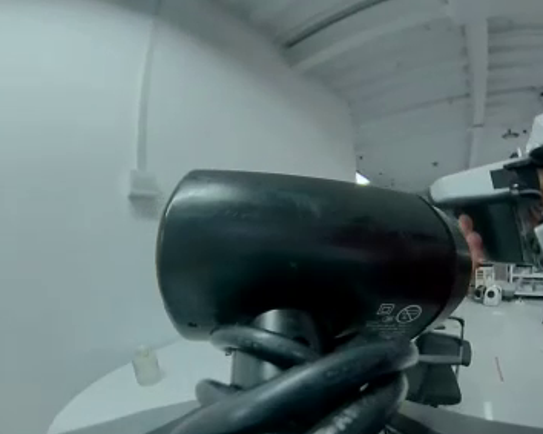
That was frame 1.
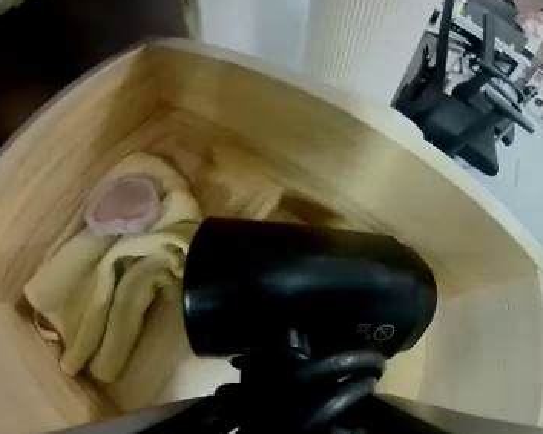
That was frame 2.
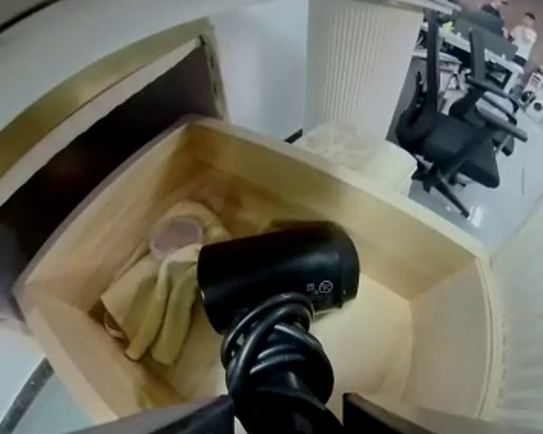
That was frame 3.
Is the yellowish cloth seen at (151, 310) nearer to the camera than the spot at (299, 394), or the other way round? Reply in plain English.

The spot at (299, 394), I think.

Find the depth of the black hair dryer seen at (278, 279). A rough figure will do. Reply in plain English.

Around 15 centimeters.

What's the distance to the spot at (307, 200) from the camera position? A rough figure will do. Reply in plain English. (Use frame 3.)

About 22 centimeters from the camera.

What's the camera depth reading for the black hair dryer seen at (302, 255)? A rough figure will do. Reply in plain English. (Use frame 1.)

I'd estimate 9 centimeters.

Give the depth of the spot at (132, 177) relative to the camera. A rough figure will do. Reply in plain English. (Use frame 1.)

Somewhere near 76 centimeters.

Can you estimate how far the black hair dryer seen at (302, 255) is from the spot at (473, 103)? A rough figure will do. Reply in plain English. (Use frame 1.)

Somewhere around 317 centimeters.

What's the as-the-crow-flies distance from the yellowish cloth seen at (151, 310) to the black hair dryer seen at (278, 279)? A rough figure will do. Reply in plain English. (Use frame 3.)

My estimate is 14 centimeters.

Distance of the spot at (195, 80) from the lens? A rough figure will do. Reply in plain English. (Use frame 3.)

22 centimeters, roughly.

